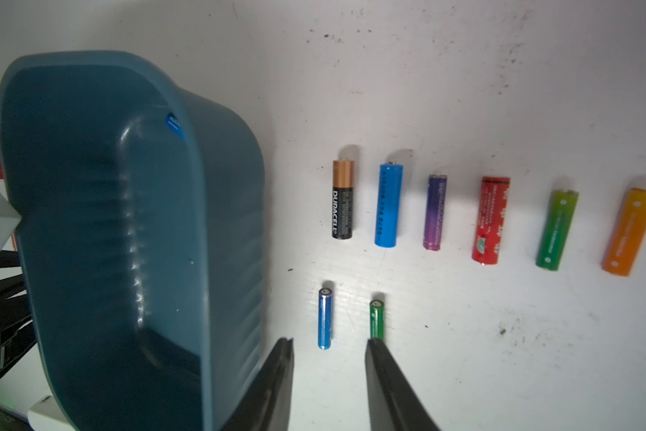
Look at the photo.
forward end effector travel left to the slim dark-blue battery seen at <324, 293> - 7 cm
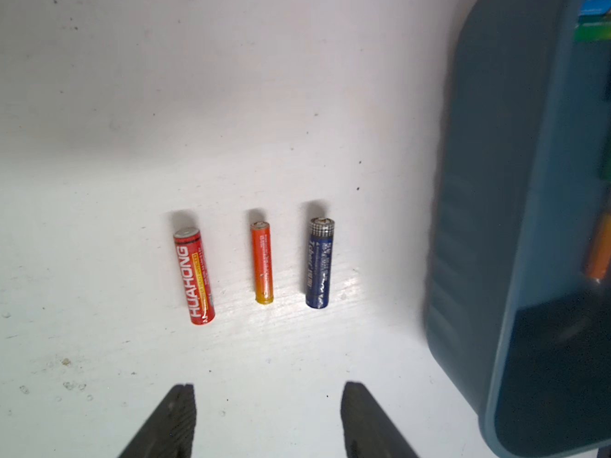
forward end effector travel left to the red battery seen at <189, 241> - 7 cm
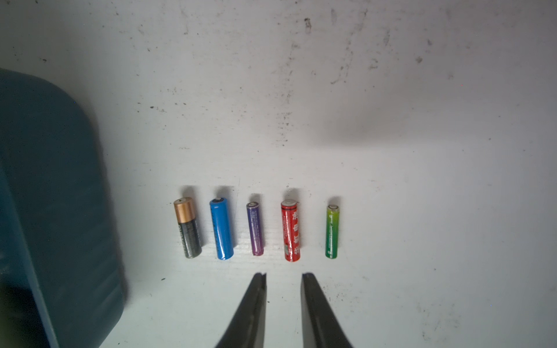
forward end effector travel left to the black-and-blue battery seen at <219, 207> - 6 cm
